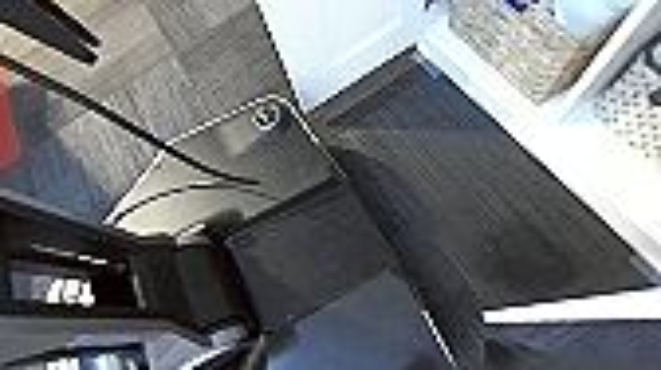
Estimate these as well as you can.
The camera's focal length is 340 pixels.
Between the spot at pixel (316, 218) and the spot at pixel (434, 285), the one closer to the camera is the spot at pixel (316, 218).
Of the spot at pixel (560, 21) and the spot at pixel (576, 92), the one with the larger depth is the spot at pixel (560, 21).
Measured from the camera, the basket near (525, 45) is 0.706 m away.
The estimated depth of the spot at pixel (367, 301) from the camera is 0.544 m.
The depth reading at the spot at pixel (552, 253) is 0.759 m.
